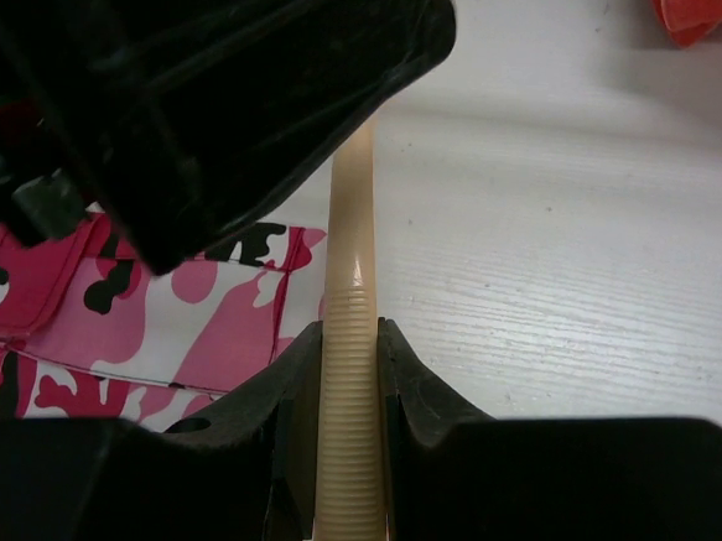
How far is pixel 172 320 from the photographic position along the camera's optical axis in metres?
0.279

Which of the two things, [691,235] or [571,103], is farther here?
[571,103]

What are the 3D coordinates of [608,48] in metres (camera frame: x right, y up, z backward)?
(0.176, 0.158, -0.342)

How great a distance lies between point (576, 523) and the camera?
0.097 feet

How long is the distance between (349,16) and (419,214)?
230 millimetres

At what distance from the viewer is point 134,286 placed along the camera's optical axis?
0.302 meters

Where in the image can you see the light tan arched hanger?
(353, 204)

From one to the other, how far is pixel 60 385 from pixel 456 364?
22.8 centimetres

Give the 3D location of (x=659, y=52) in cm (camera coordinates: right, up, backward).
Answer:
(20.8, 15.2, -33.4)

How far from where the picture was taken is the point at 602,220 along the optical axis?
0.969 ft

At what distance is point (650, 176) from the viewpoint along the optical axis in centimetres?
30.1

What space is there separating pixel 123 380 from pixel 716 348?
327 millimetres

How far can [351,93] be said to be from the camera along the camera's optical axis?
0.095 meters

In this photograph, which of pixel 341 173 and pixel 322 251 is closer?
pixel 341 173

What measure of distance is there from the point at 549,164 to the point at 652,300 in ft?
0.344

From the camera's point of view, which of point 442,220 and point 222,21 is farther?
point 442,220

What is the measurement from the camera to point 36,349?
29.1 centimetres

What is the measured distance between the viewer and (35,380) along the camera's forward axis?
286 mm
